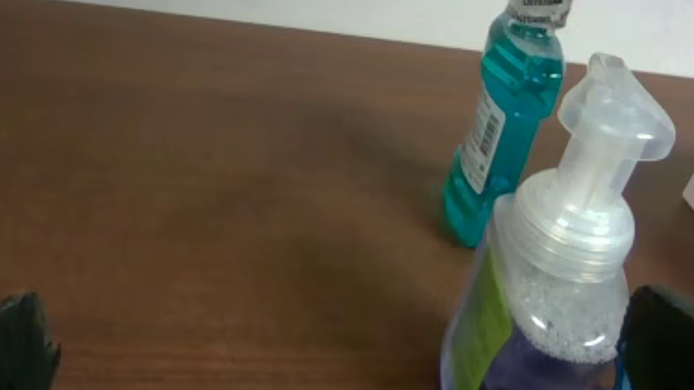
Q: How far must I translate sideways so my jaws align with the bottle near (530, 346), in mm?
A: For the bottle near (530, 346): 61 mm to the right.
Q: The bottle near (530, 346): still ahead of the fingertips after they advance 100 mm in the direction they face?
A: No.
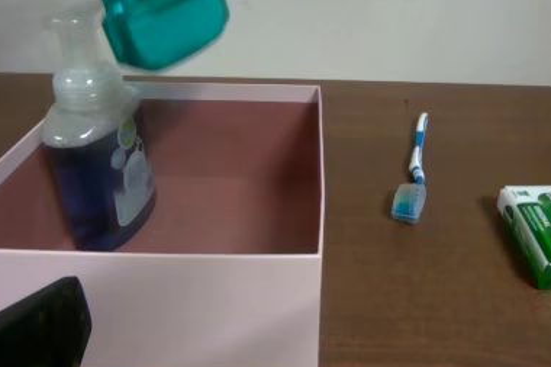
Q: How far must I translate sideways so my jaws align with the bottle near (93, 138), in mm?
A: For the bottle near (93, 138): 140 mm to the left.
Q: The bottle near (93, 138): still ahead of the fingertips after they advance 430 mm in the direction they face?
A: No.
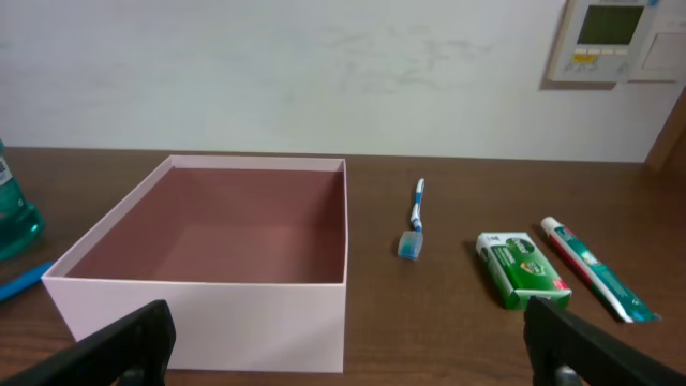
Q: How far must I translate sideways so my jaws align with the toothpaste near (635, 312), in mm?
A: For the toothpaste near (635, 312): 262 mm to the right.
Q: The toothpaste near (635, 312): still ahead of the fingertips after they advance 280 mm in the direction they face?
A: No.
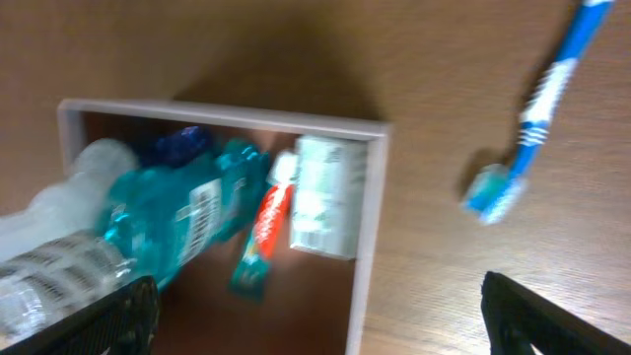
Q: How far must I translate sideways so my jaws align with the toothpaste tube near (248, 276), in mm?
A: For the toothpaste tube near (248, 276): 57 mm to the left.
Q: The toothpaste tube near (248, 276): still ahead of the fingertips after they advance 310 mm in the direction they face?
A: No.
